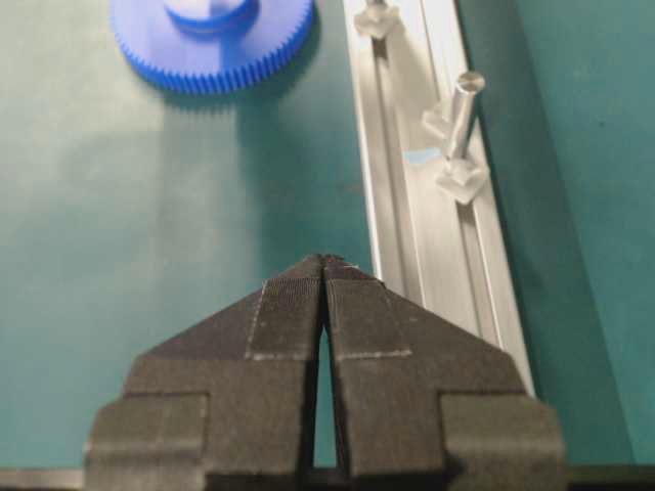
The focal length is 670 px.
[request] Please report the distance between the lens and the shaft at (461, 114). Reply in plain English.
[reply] Seen from the camera, the shaft at (461, 114) lies at a depth of 287mm.
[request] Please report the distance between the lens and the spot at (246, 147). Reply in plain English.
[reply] Seen from the camera, the spot at (246, 147) lies at a depth of 362mm.
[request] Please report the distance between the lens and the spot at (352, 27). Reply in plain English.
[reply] Seen from the camera, the spot at (352, 27) lies at a depth of 366mm.
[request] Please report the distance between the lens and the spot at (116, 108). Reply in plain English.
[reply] Seen from the camera, the spot at (116, 108) lies at a depth of 379mm.
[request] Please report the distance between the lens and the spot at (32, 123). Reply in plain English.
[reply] Seen from the camera, the spot at (32, 123) lies at a depth of 379mm.
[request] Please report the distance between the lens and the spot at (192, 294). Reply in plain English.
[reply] Seen from the camera, the spot at (192, 294) lies at a depth of 329mm.
